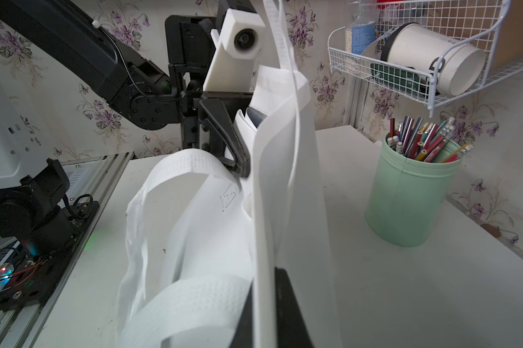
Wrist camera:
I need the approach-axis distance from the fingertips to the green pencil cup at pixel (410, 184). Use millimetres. Roughly 206 millimetres.
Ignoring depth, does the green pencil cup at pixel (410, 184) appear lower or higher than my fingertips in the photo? Higher.
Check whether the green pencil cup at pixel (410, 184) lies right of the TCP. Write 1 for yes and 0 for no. 1
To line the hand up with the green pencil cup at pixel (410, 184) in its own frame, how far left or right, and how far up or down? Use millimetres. 204 millimetres right, 91 millimetres down.
